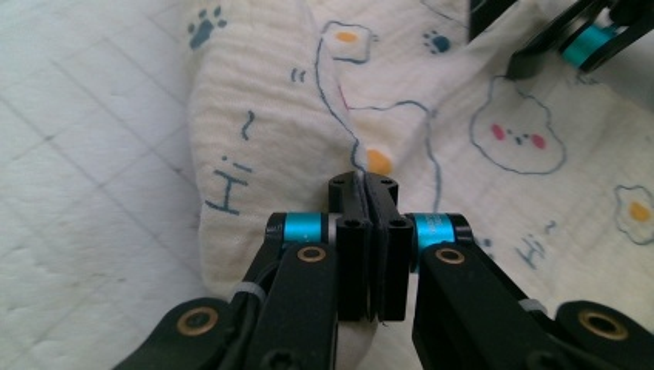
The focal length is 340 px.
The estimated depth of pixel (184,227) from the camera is 0.106 m.
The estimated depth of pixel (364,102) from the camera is 0.146 m.
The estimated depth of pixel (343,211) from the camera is 0.083 m.
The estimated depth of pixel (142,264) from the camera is 0.099 m.
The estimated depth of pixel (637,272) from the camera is 0.152 m.
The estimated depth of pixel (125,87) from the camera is 0.121 m.
